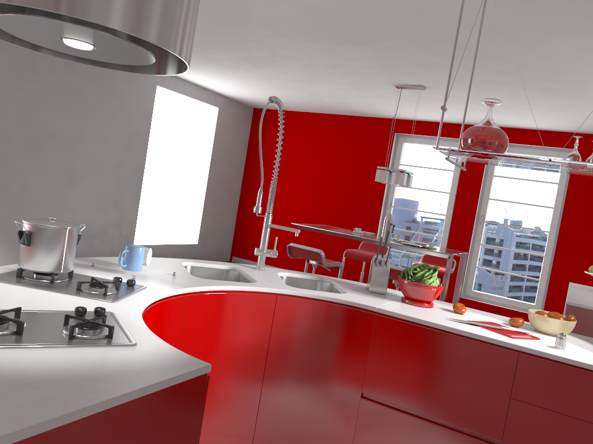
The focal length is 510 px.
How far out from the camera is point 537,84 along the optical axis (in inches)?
177

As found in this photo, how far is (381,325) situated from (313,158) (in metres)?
5.88

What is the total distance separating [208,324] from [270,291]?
32 centimetres

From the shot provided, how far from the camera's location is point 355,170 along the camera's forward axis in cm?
764

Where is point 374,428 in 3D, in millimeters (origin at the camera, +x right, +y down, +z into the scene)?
(349, 918, 2284)

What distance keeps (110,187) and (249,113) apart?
9.87 feet

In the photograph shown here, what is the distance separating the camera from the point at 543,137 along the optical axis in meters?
6.43

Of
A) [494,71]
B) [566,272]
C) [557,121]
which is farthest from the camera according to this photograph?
[566,272]

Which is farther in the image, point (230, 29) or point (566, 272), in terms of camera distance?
point (566, 272)

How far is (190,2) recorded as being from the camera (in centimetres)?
145

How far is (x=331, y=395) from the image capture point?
237 centimetres

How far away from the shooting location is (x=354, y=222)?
7624 mm

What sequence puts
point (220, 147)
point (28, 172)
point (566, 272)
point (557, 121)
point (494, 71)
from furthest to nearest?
point (220, 147)
point (566, 272)
point (557, 121)
point (28, 172)
point (494, 71)

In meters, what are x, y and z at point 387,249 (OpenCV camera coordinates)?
(1.13, 0.34, 6.36)

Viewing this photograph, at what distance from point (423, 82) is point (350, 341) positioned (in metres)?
3.47

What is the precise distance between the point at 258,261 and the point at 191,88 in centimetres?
503

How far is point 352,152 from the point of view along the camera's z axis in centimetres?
766

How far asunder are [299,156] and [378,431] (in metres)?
6.15

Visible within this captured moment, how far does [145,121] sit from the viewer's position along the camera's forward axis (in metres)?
6.55

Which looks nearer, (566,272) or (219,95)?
(566,272)

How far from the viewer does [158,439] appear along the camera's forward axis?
1.13 meters

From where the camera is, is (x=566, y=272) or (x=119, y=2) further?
(x=566, y=272)

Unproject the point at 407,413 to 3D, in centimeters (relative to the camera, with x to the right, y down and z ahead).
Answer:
(48, 83, 223)
